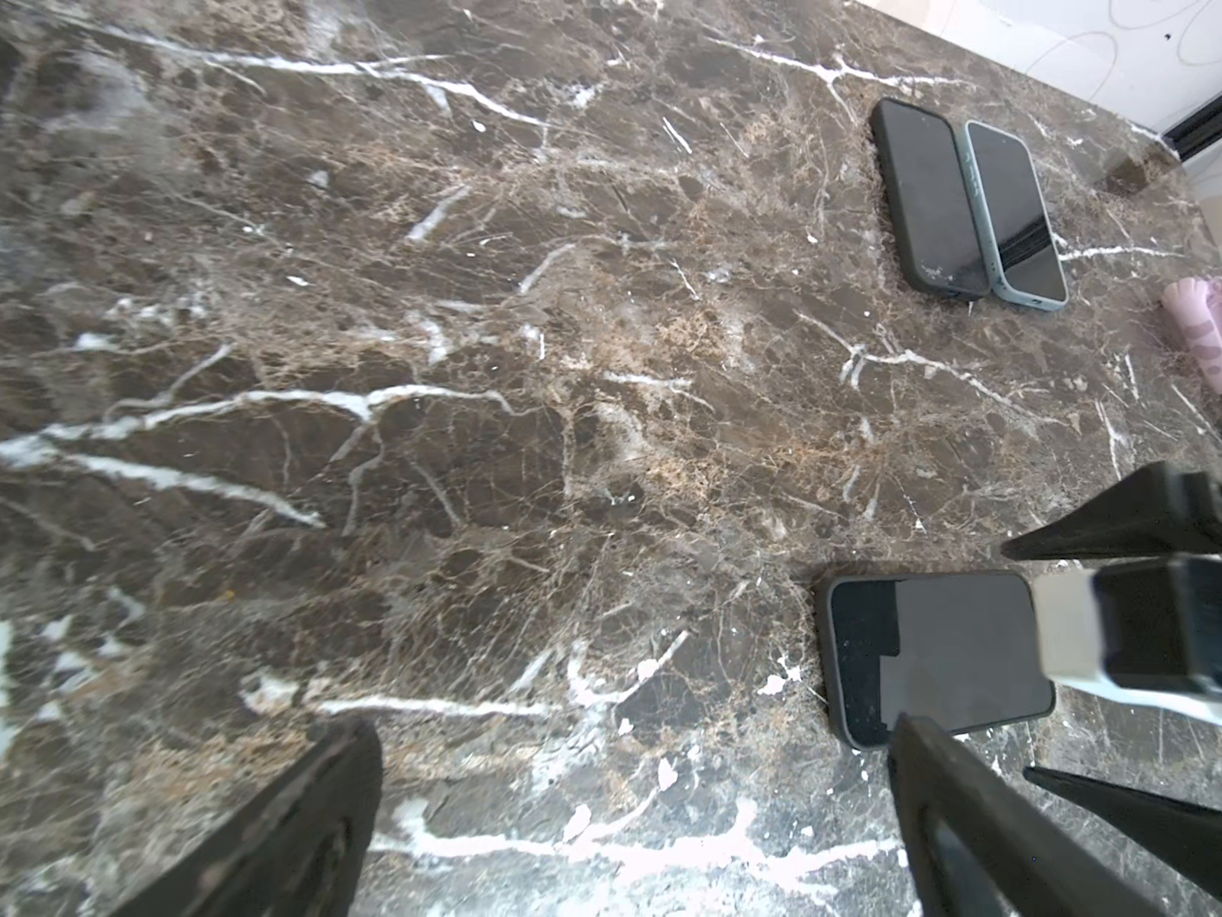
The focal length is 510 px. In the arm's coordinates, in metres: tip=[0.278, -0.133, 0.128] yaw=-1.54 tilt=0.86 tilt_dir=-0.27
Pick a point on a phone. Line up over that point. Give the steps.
Phone: pixel (933, 655)
Spot straight below the gripper: (529, 703)
Gap right in the picture: about 0.205 m
Gap up in the picture: about 0.015 m
Picture right, in the arm's axes = (cos(yaw), sin(yaw)) = (cos(-1.54), sin(-1.54)) = (0.031, -1.000)
Picture up, in the arm's axes = (-sin(yaw), cos(yaw)) = (1.000, 0.031)
Move = gap right * picture right + gap up * picture up = 0.205 * (0.031, -1.000) + 0.015 * (1.000, 0.031) = (0.021, -0.205) m
Target = tip + move = (0.278, -0.133) + (0.021, -0.205) = (0.299, -0.338) m
Length of the move = sqrt(0.021^2 + (-0.205)^2) = 0.206 m
Lined up before moving (within 0.02 m)? 0.206 >= 0.02, so no
